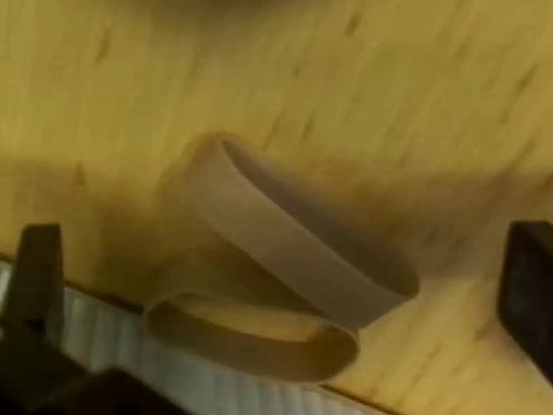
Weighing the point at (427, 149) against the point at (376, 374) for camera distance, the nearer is the point at (427, 149).
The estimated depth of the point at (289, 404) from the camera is 8.2 inches.
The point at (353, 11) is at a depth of 5.9 inches.
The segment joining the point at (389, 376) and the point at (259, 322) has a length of 1.5 inches.
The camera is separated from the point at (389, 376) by 8.4 inches.
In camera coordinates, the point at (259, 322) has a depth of 7.9 inches.
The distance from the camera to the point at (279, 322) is 7.9 inches.
